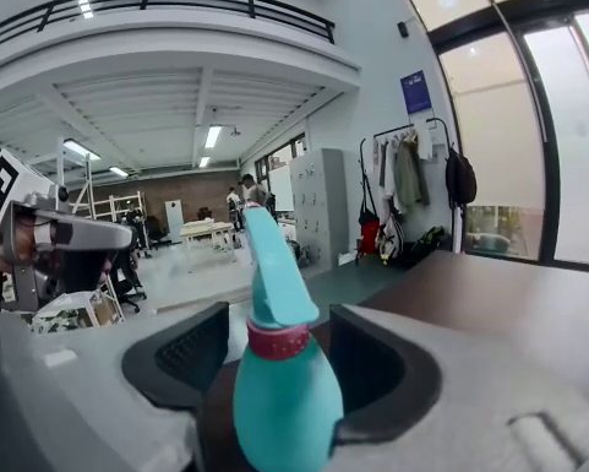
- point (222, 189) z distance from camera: 5.348m
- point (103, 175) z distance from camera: 3.652m
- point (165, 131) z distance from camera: 2.772m
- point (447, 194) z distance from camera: 1.555m
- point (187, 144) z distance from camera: 3.673m
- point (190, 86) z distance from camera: 1.730m
